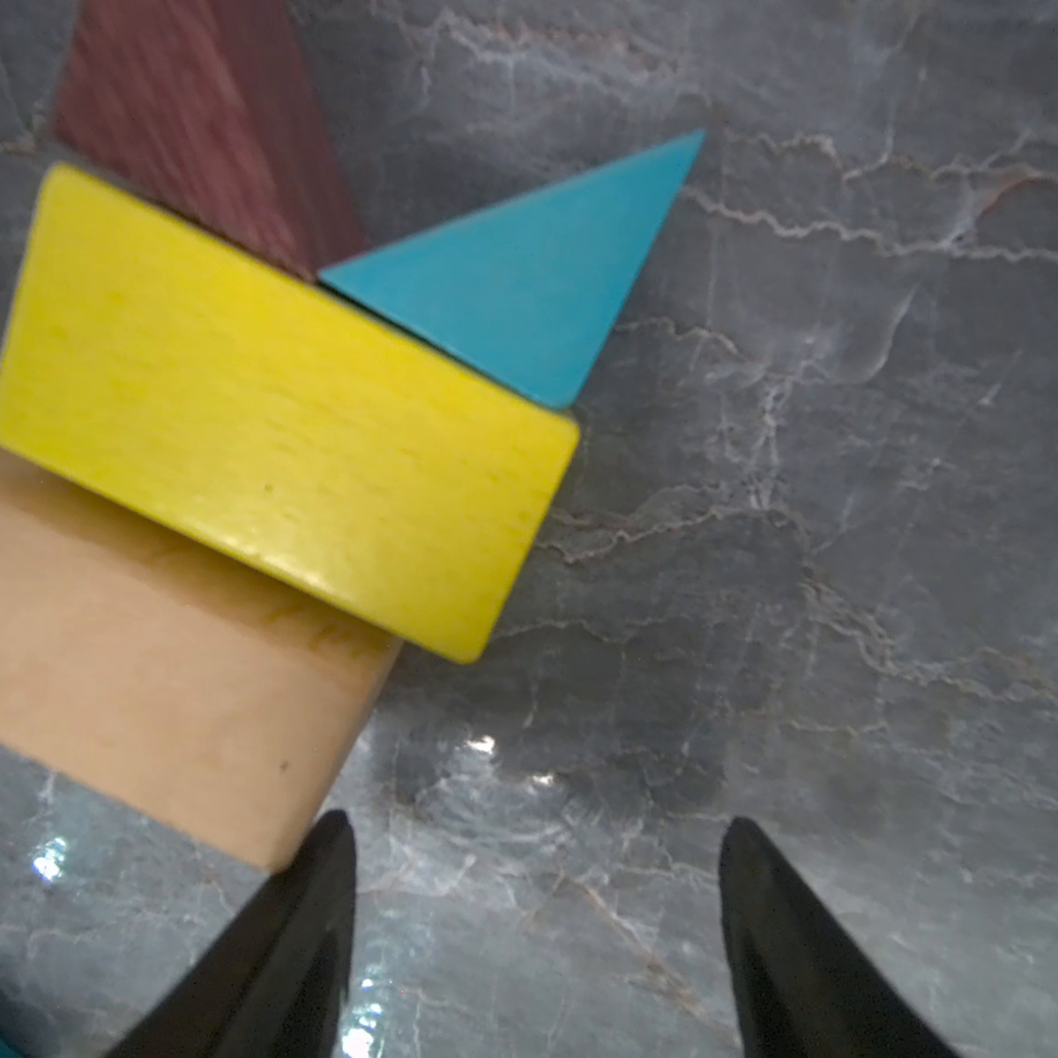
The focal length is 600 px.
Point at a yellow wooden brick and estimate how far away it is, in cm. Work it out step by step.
Position in the image: (210, 391)
Endpoints: (16, 297), (531, 543)
Size in pixels = √((531 - 16)² + (543 - 297)²) = 571 px
Actual size ≈ 5.9 cm
Distance = focal length · actual size / size in pixels = 600 · 5.9 / 571 = 6.2 cm
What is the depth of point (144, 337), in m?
0.062
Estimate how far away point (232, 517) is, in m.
0.066
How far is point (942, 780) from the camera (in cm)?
10.3
